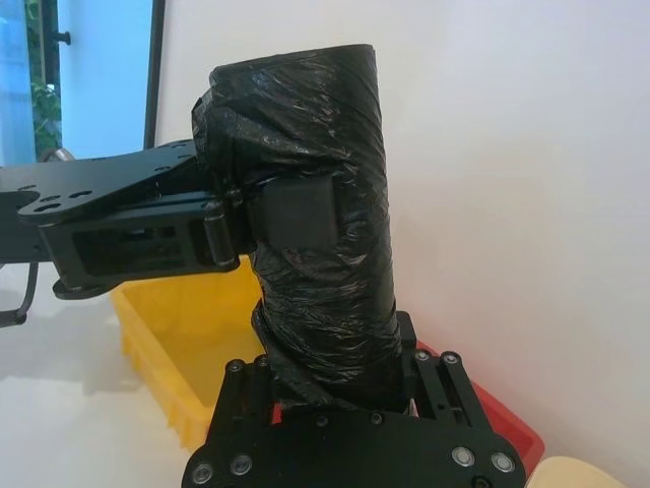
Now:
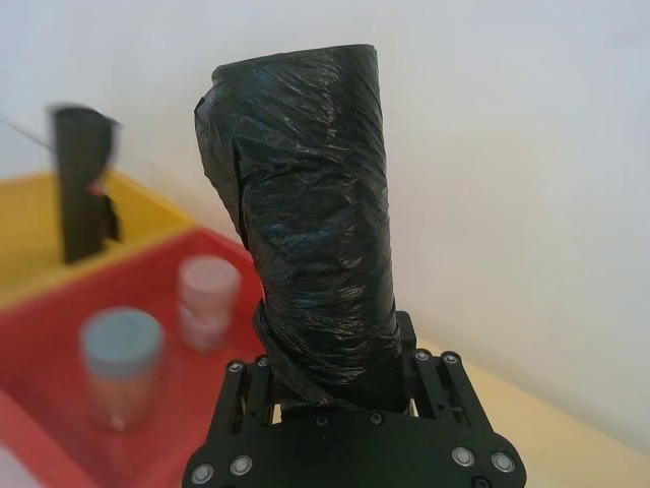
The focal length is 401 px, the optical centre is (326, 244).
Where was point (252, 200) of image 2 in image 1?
on the gripper
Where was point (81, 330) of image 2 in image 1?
hidden
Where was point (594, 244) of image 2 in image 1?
out of view
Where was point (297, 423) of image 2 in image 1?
on the gripper
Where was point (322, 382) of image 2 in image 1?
moved
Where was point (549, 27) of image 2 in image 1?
out of view
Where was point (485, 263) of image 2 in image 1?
out of view
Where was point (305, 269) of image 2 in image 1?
moved
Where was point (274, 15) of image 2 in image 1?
[510, 148]
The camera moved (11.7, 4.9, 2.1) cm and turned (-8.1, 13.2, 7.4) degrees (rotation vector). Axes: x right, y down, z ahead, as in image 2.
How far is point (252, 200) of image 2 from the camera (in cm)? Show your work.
In image 1: it moves with the camera, so can't triangulate
Depth ≈ 10.9 cm
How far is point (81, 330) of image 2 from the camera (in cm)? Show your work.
In image 1: hidden, so can't triangulate
Depth ≈ 34.4 cm
